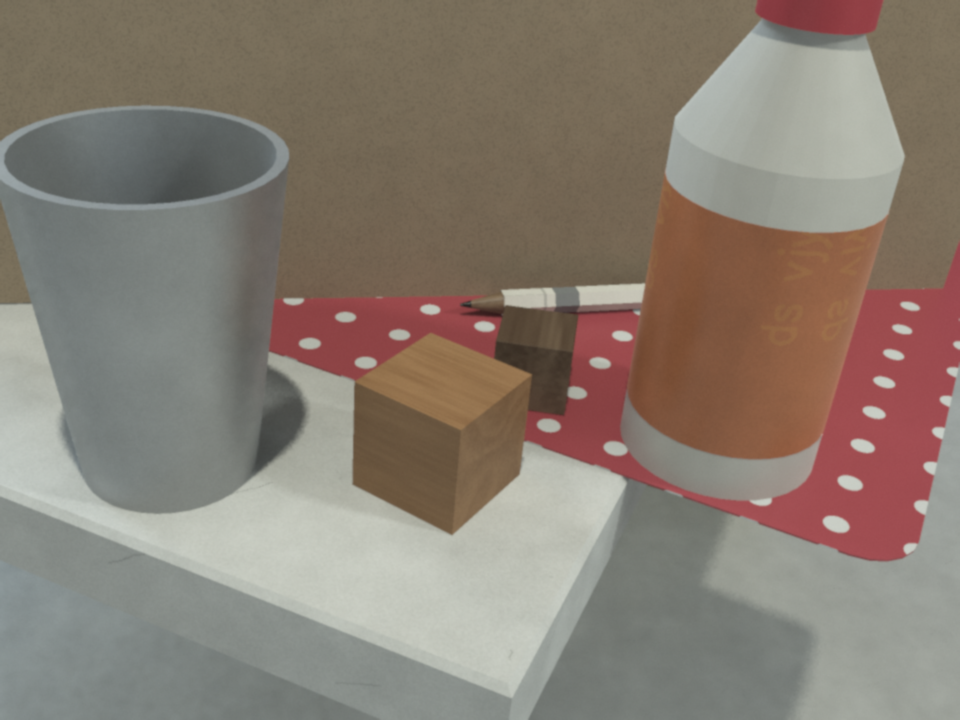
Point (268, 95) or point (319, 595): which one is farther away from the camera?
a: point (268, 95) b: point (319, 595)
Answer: a
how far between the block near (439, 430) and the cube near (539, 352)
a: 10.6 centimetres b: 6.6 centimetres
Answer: b
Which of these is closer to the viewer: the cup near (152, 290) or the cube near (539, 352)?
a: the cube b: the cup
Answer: b
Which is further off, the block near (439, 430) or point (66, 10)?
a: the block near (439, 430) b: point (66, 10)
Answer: b
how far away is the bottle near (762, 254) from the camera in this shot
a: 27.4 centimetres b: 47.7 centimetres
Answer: a
